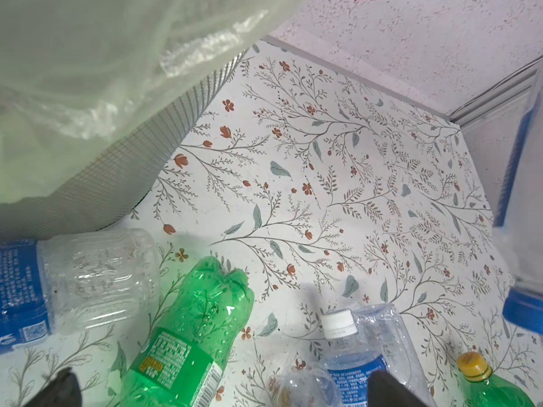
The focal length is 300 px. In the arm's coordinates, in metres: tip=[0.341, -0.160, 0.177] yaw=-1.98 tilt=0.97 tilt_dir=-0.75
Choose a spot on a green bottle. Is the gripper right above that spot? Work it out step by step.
Green bottle: pixel (190, 346)
Where the gripper would land: (149, 373)
Gap right in the image ~ 0.024 m
Gap up in the image ~ 0.015 m
Image right, in the arm's axes = (cos(yaw), sin(yaw)) = (cos(-1.98), sin(-1.98)) = (-0.398, -0.917)
Image up, in the arm's axes = (-sin(yaw), cos(yaw)) = (0.917, -0.398)
Move = gap right * image right + gap up * image up = 0.024 * (-0.398, -0.917) + 0.015 * (0.917, -0.398) = (0.004, -0.028) m
Target = tip + move = (0.341, -0.160) + (0.004, -0.028) = (0.345, -0.188) m
Distance to move = sqrt(0.004**2 + (-0.028)**2) = 0.028 m
Lined up (within 0.02 m)? 0.028 >= 0.02, so no
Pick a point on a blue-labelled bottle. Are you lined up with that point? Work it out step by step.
Blue-labelled bottle: pixel (7, 294)
Where the gripper would land: (149, 373)
Gap right in the image ~ -0.084 m
Gap up in the image ~ 0.038 m
Image right, in the arm's axes = (cos(yaw), sin(yaw)) = (cos(-1.98), sin(-1.98)) = (-0.398, -0.917)
Image up, in the arm's axes = (-sin(yaw), cos(yaw)) = (0.917, -0.398)
Move = gap right * image right + gap up * image up = -0.084 * (-0.398, -0.917) + 0.038 * (0.917, -0.398) = (0.068, 0.062) m
Target = tip + move = (0.341, -0.160) + (0.068, 0.062) = (0.409, -0.098) m
Distance to move = sqrt(0.068**2 + 0.062**2) = 0.092 m
Lined up (within 0.02 m)? 0.092 >= 0.02, so no
